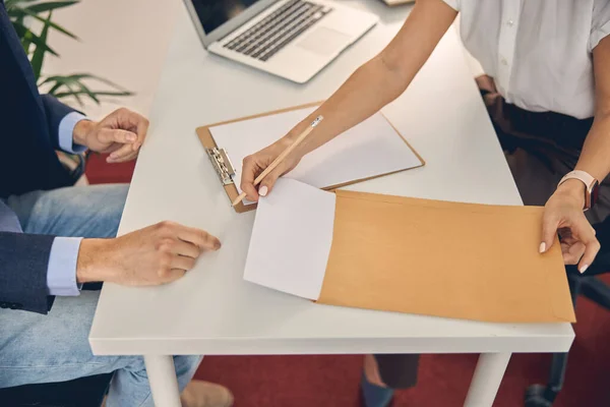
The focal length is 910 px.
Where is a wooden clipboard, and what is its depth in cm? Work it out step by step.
Pixel: (226, 164)
Opposite edges: (209, 156), (419, 156)
Span in pixels = 419 - 209 = 210 px
Real span ~ 28.9 cm
Distance = focal length * real span / span in pixels = 910 * 28.9 / 210 = 125.2 cm
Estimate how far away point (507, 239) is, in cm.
113.3
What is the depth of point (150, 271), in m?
1.097
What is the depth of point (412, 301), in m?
1.077
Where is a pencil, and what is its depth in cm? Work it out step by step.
Pixel: (282, 157)
Opposite edges: (233, 206), (322, 116)
Span in pixels = sqrt((322 - 233)**2 + (206 - 116)**2) = 127 px
Real span ~ 16.5 cm
Distance = focal length * real span / span in pixels = 910 * 16.5 / 127 = 118.2 cm
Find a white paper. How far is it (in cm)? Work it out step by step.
Pixel: (325, 160)
Opposite edges: (214, 137), (419, 160)
Span in pixels = sqrt((419 - 214)**2 + (160 - 137)**2) = 206 px
Real span ~ 29.0 cm
Distance = focal length * real span / span in pixels = 910 * 29.0 / 206 = 128.1 cm
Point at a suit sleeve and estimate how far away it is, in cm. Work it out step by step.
Pixel: (55, 117)
Opposite edges: (53, 97), (57, 149)
Span in pixels = sqrt((57 - 53)**2 + (149 - 97)**2) = 52 px
Real span ~ 8.1 cm
Distance = focal length * real span / span in pixels = 910 * 8.1 / 52 = 141.8 cm
